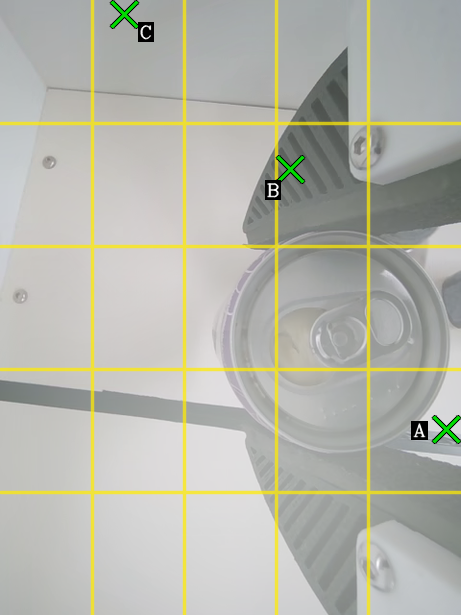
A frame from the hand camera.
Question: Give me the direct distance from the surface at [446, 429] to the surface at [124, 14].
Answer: About 44.1 cm

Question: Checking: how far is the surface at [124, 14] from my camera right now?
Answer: About 30.5 cm

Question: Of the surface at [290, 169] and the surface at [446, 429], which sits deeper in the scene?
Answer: The surface at [446, 429]

